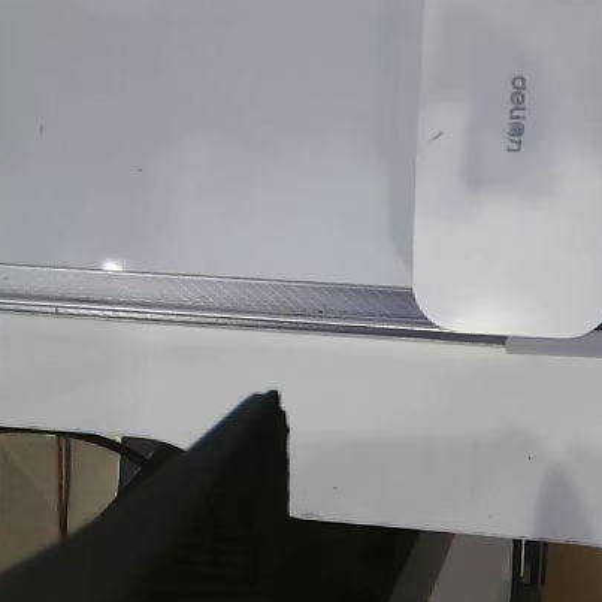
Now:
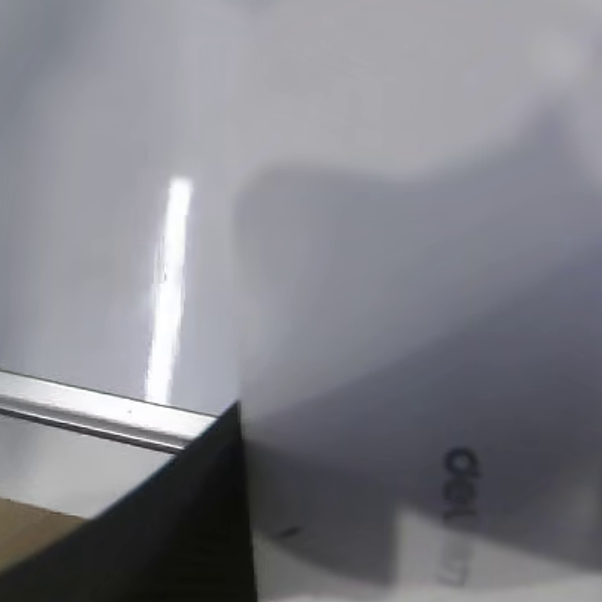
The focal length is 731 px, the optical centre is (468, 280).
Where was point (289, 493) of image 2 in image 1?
moved
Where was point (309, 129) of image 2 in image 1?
out of view
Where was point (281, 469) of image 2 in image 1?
moved
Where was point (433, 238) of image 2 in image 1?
out of view
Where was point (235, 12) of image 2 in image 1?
out of view
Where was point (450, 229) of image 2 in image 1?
out of view
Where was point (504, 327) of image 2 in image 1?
out of view
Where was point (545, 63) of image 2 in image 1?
out of view
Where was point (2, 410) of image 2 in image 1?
out of view
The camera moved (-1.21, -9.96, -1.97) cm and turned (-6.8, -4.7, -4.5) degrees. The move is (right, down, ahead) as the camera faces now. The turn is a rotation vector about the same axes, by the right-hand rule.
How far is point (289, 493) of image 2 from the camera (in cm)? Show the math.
In image 1: it moved, so can't triangulate
Estimated depth ≈ 10.0 cm
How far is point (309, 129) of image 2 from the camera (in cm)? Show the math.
In image 1: out of view, so can't triangulate
Estimated depth ≈ 8.5 cm
